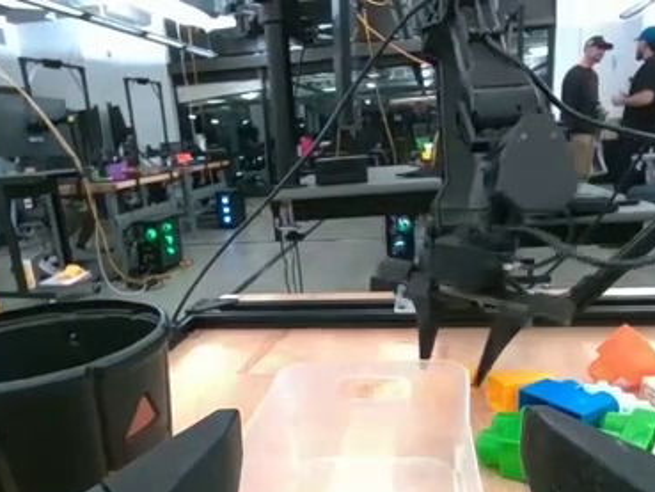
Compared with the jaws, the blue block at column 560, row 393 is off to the right.
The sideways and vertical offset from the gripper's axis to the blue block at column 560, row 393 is 0.172 m to the right and 0.148 m down.
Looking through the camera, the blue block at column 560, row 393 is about 0.449 m away.
